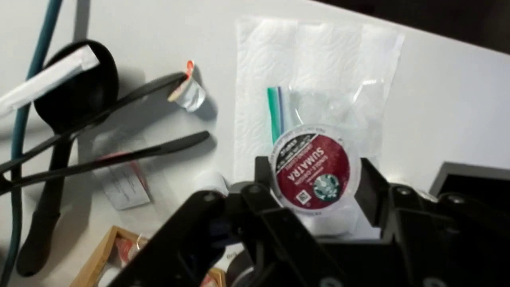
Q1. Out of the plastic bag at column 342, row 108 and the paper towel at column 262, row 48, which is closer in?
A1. the paper towel

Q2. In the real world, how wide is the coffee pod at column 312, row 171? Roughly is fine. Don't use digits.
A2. forty-seven millimetres

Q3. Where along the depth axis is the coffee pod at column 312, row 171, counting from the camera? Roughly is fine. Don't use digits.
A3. one hundred fifty-one millimetres

